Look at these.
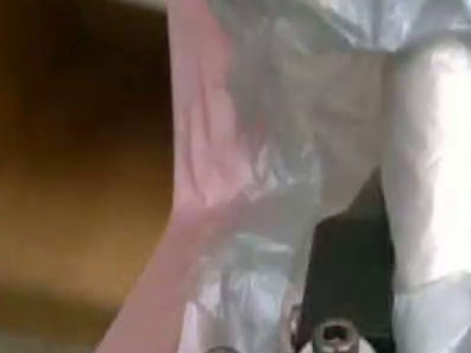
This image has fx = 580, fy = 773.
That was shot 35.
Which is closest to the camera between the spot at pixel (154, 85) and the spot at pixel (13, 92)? The spot at pixel (13, 92).
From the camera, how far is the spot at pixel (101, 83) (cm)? Roughly 66.9 centimeters.
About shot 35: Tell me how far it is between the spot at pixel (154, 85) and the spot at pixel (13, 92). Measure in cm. Roughly 14.8 centimeters.
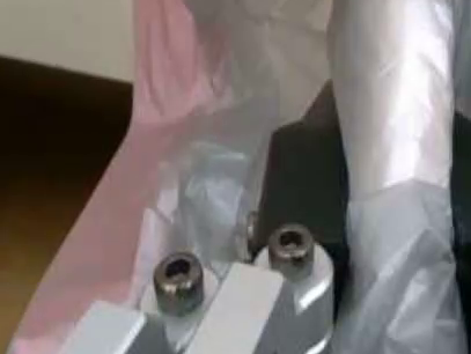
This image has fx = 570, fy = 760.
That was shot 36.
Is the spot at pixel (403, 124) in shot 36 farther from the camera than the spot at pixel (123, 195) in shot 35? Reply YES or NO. NO.
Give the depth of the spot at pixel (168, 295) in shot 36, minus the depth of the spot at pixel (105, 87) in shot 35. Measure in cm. -57.3 centimeters.
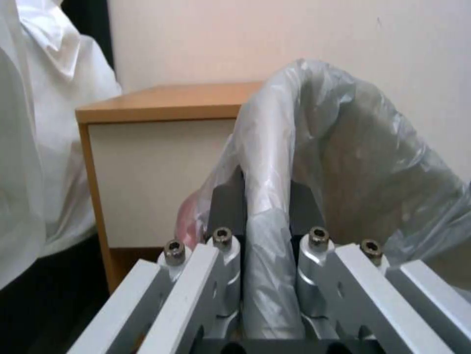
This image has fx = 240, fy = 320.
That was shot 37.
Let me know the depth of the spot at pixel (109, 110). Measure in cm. Roughly 30.7 centimeters.
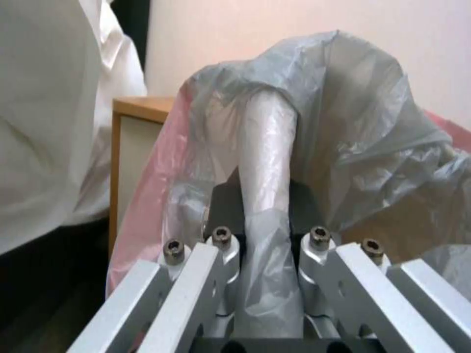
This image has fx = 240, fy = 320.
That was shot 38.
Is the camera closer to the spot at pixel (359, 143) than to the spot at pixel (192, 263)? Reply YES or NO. NO.
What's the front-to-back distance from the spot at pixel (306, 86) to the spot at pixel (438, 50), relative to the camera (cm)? Roughly 44.0 centimeters.
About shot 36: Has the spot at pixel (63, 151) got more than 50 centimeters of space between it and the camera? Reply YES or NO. YES.
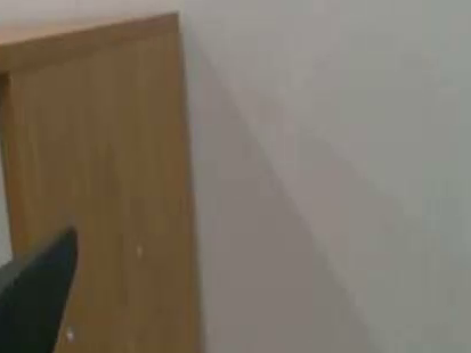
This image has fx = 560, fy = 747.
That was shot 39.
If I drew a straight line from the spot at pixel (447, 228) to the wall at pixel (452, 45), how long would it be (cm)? Roughly 15.2 centimeters.
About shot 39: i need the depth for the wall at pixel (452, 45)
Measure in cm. Roughly 55.9 centimeters.
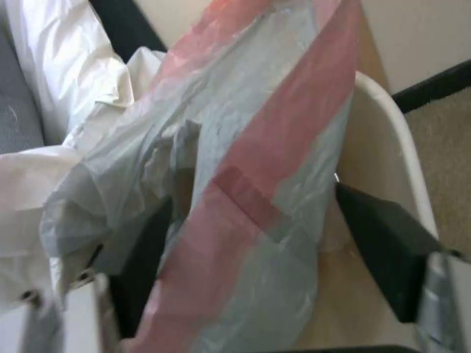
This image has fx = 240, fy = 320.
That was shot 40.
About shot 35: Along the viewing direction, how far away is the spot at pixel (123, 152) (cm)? Roughly 61.2 centimeters.
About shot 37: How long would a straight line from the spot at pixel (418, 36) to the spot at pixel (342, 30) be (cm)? Roughly 17.4 centimeters.
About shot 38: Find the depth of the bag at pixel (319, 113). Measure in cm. Roughly 13.6 centimeters.
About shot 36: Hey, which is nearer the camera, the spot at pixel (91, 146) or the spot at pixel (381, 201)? The spot at pixel (381, 201).
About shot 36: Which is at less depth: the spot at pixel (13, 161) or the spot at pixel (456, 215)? The spot at pixel (456, 215).
